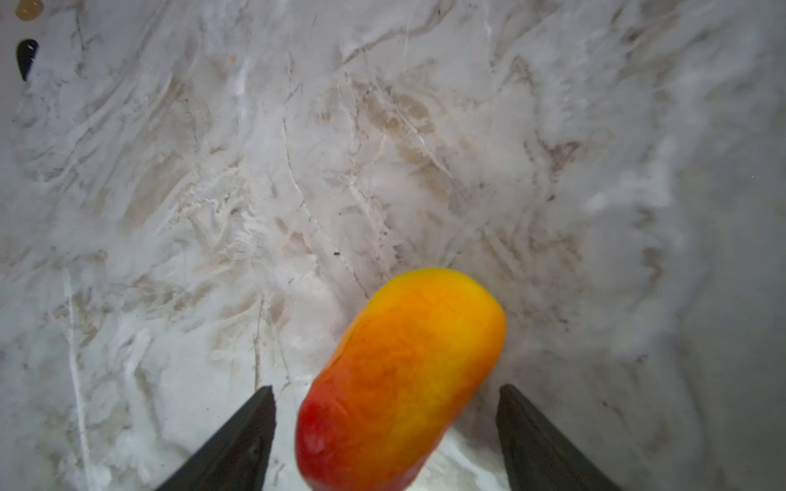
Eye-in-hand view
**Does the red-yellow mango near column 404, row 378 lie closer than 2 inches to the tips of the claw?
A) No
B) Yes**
B) Yes

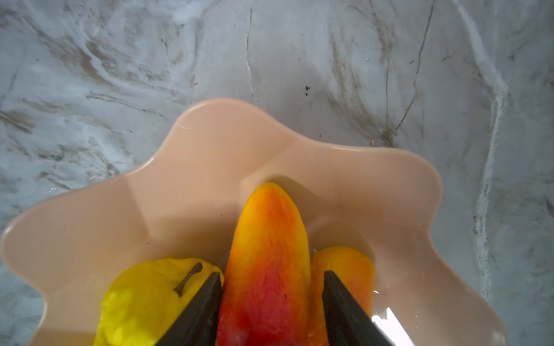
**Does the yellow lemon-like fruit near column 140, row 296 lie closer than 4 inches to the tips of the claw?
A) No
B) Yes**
B) Yes

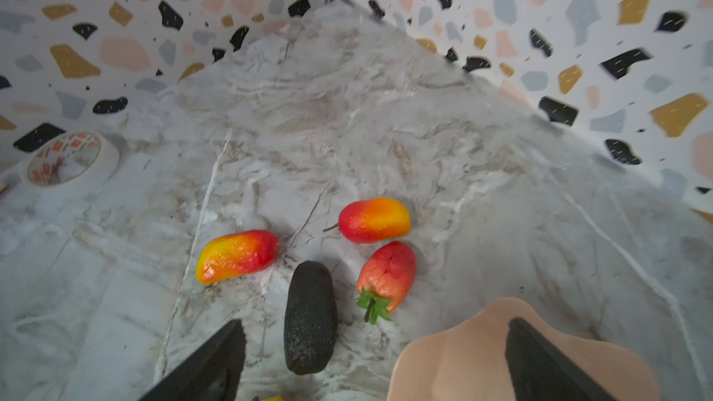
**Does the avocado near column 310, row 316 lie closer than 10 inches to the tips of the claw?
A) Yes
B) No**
A) Yes

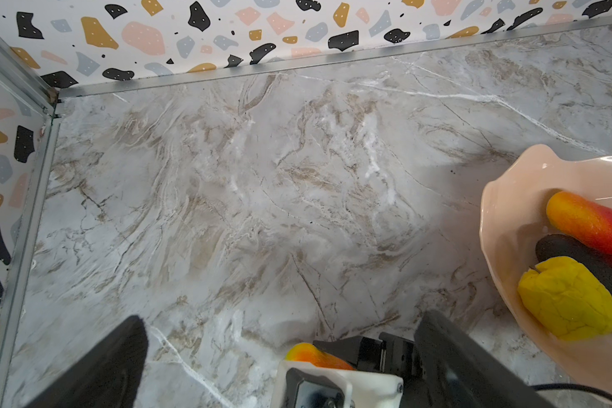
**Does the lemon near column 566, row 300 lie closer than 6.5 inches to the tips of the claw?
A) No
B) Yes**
A) No

